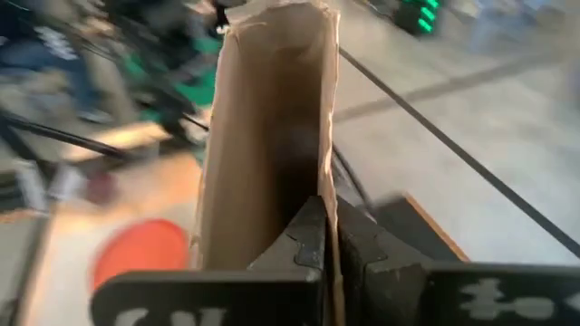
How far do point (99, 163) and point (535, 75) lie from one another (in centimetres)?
364.4

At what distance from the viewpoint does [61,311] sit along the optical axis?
22.93 inches

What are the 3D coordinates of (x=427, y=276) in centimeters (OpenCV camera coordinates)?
(1.8, 1.5, 3.8)

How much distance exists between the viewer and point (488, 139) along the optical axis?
2180 millimetres

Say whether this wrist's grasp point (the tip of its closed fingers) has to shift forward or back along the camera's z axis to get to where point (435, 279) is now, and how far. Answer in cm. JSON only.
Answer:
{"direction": "back", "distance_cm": 7.2}

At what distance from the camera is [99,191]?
0.794 meters

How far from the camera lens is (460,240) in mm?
1574

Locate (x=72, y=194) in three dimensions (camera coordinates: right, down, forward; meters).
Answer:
(-0.582, 0.085, 0.782)

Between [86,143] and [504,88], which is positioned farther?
[504,88]

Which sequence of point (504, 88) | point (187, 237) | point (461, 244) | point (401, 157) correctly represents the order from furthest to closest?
point (504, 88), point (401, 157), point (461, 244), point (187, 237)

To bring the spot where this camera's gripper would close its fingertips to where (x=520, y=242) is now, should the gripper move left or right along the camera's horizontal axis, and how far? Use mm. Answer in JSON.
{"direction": "right", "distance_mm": 1221}

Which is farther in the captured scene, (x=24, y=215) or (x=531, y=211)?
(x=531, y=211)

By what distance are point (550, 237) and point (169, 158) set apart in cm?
193.4

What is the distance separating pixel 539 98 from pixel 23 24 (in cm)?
421.0

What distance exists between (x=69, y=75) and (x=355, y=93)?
2.352 meters

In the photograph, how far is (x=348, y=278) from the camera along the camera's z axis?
7.4 cm

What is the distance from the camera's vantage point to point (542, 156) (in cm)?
203.2

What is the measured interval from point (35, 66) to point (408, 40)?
12.392ft

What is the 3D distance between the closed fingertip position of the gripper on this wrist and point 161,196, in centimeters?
77.9

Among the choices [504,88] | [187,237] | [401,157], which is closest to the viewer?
[187,237]

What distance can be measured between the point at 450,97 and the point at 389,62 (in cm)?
82.8

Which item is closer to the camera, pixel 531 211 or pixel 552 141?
pixel 531 211

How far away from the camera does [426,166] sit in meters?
2.003

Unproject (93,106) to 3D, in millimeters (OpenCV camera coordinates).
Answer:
(-1606, -462, 2400)

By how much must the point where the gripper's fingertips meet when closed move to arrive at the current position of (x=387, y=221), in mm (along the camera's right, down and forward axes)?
(220, 120, 582)

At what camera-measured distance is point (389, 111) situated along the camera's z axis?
2.512 m

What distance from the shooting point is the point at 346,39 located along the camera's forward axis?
3.732m
